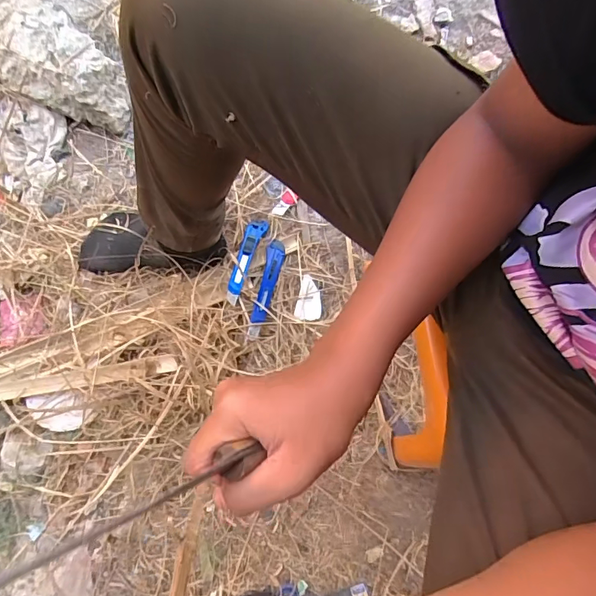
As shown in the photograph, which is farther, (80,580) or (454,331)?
(80,580)

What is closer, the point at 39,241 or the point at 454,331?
the point at 454,331

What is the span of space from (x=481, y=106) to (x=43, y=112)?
762 millimetres

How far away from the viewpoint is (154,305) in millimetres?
689

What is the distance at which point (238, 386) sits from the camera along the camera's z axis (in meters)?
0.282

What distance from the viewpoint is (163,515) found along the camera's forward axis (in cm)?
63.0

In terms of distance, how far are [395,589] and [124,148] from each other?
2.719ft

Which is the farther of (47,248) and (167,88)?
(47,248)

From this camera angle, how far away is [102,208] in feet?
2.375

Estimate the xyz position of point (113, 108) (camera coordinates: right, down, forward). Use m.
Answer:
(-0.325, -0.335, 0.743)

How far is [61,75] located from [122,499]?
26.77 inches

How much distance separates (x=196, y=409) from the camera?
0.645 m

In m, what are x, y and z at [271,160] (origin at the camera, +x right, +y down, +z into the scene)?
(-0.023, -0.116, 0.367)

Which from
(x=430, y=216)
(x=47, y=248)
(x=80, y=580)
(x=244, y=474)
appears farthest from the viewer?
(x=47, y=248)

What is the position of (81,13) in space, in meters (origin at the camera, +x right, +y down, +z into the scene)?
(-0.432, -0.566, 0.831)

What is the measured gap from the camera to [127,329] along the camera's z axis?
26.42 inches

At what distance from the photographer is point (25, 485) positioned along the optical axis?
2.048ft

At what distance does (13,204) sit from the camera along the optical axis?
2.397 feet

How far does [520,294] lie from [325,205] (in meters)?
0.172

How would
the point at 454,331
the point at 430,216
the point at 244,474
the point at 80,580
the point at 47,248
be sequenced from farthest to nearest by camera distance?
the point at 47,248 > the point at 80,580 > the point at 454,331 > the point at 430,216 > the point at 244,474

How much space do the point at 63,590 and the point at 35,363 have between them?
1.074 feet

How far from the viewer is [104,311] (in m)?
0.680

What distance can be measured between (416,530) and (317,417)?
1.549 feet
